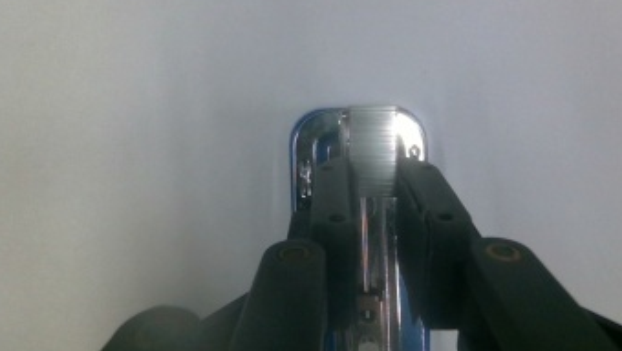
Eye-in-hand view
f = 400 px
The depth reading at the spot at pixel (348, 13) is 175 mm.
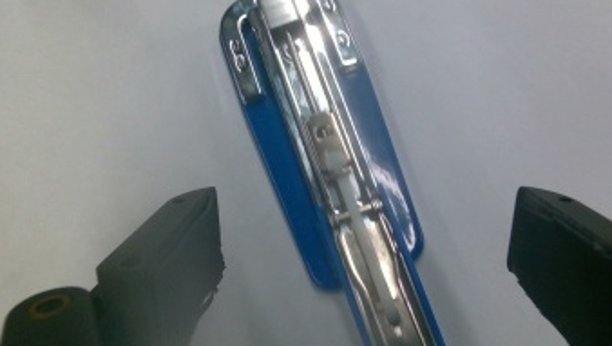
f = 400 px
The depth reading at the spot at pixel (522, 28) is 178 mm.
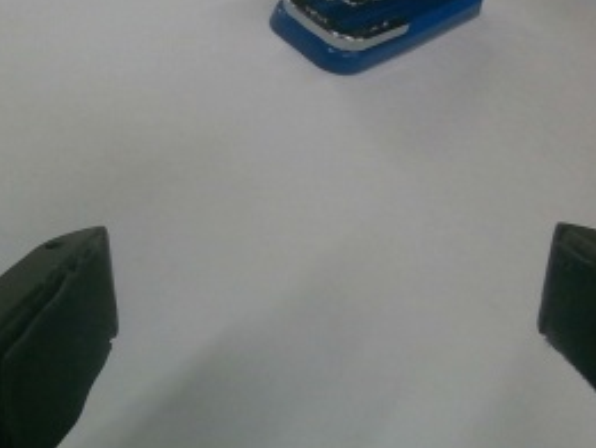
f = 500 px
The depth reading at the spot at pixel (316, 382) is 145 mm.
